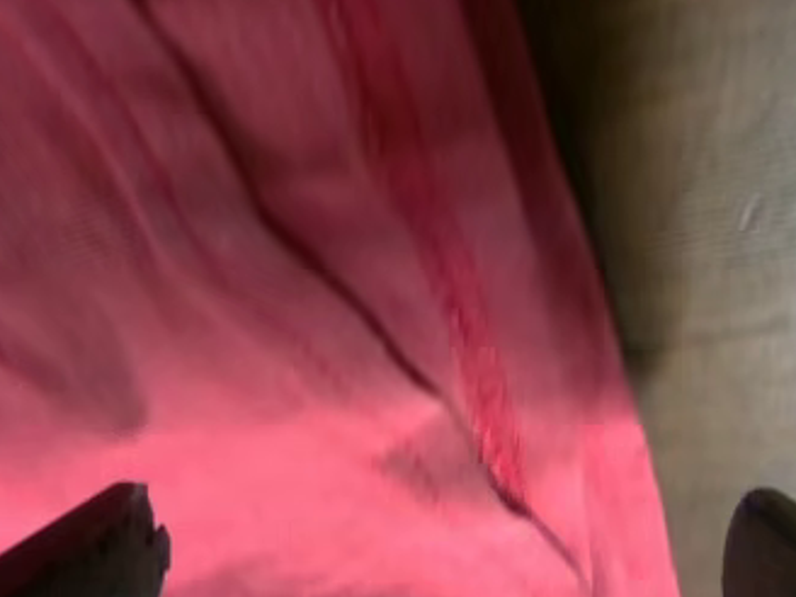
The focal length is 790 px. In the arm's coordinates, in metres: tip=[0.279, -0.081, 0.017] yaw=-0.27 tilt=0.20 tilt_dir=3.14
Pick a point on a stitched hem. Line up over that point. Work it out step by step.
Stitched hem: at (450, 265)
Where the gripper would land: (473, 400)
Offset right in the picture ≈ -0.004 m
Offset up in the picture ≈ 0.022 m
Picture right, in the arm's axes = (cos(yaw), sin(yaw)) = (cos(-0.27), sin(-0.27)) = (0.964, -0.267)
Picture up, in the arm's axes = (-sin(yaw), cos(yaw)) = (0.267, 0.964)
Move = offset right × picture right + offset up × picture up = -0.004 × (0.964, -0.267) + 0.022 × (0.267, 0.964) = (0.002, 0.022) m
Goal = tip + move = (0.279, -0.081) + (0.002, 0.022) = (0.281, -0.059) m
Distance to move = √(0.002² + 0.022²) = 0.022 m
Lined up before moving (within 0.02 m)? 0.022 ≥ 0.02, so no
